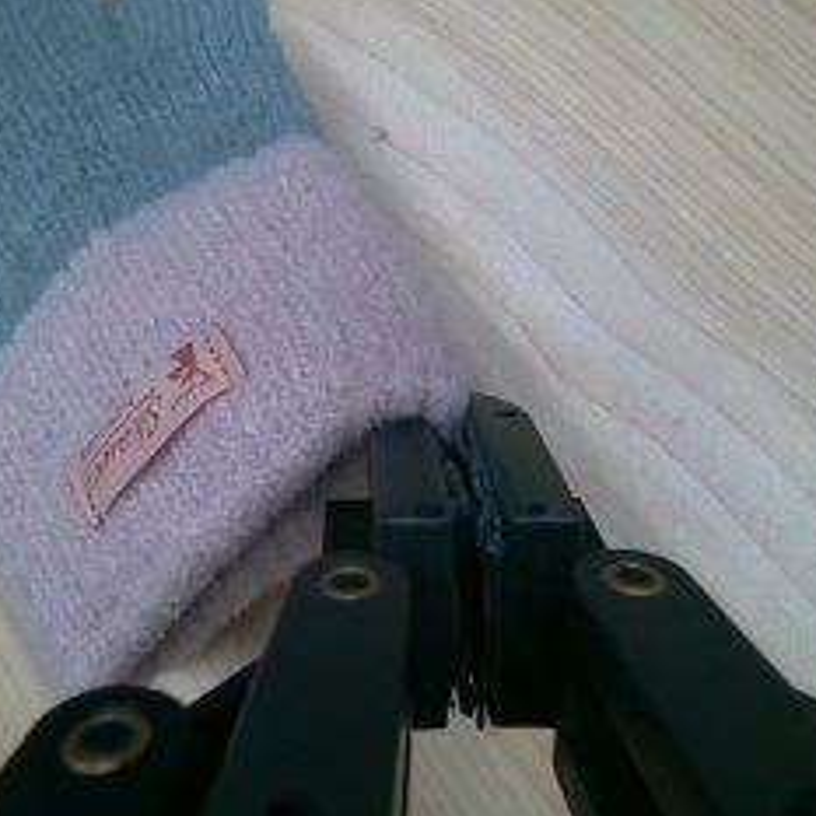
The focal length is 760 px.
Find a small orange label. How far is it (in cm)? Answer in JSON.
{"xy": [194, 376], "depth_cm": 12.5}
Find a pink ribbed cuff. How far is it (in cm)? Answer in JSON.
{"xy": [260, 253], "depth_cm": 13.6}
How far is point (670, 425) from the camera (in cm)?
15.3
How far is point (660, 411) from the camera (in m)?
0.154
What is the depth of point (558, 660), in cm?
7.6
